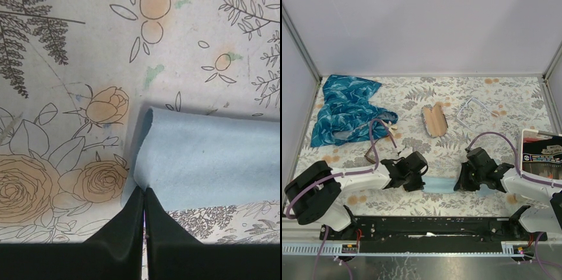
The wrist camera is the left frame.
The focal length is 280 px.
Q1. 10 mm forward along the gripper axis — would that still leave it short of the cloth near <230, 155>? Return a boolean.
A1. True

Q2. am I lined up on the cloth near <230, 155> to within 20 mm
Return a boolean.
A2. False

